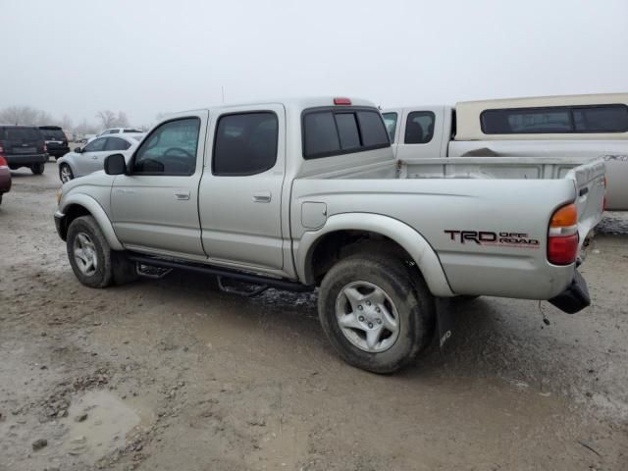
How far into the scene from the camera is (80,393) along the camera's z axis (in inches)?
130

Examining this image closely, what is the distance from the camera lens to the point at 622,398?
3172 millimetres

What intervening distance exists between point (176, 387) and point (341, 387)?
3.66 ft

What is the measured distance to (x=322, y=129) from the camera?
13.1 feet

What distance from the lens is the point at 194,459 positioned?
2.66 metres

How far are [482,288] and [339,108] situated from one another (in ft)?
6.63

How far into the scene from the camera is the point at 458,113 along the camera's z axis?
8328 millimetres

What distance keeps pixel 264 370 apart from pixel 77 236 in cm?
296

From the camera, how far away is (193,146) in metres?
4.28

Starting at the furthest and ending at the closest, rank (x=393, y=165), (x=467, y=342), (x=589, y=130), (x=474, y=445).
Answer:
(x=589, y=130) > (x=393, y=165) > (x=467, y=342) > (x=474, y=445)

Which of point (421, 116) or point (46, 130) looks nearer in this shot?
point (421, 116)

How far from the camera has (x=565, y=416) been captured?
300cm

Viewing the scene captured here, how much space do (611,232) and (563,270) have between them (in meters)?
6.10

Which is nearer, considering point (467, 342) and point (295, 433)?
point (295, 433)

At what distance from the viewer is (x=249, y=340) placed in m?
4.11

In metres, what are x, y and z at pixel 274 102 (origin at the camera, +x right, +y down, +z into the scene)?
(-0.31, -1.03, 3.90)

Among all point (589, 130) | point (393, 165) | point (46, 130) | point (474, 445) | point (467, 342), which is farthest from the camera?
point (46, 130)

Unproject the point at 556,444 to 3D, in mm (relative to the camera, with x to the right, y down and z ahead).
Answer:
(1325, 1138, 2744)

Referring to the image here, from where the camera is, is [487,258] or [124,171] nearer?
[487,258]

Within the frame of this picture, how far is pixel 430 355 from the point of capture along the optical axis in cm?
380

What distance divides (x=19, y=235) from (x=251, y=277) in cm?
590

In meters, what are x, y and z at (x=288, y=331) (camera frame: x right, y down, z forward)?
(-0.21, 0.81, 4.28)

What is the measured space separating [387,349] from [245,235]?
1.39 metres
